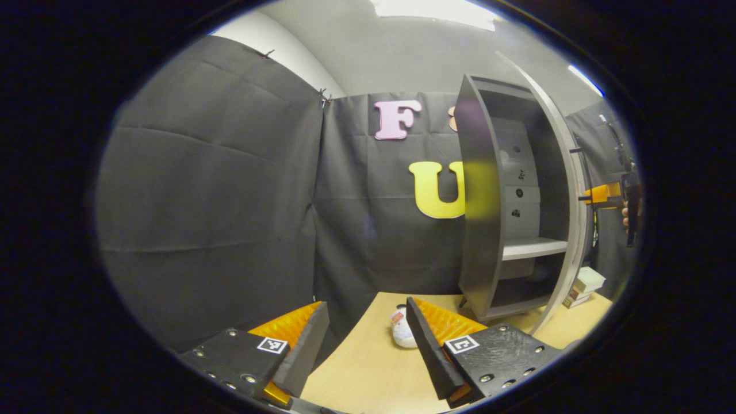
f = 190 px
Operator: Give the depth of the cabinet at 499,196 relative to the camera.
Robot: Around 370 mm
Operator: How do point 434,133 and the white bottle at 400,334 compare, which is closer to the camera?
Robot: The white bottle at 400,334
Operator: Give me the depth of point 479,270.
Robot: Around 476 mm
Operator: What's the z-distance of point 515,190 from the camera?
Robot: Around 597 mm
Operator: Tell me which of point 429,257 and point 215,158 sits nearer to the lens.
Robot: Point 215,158
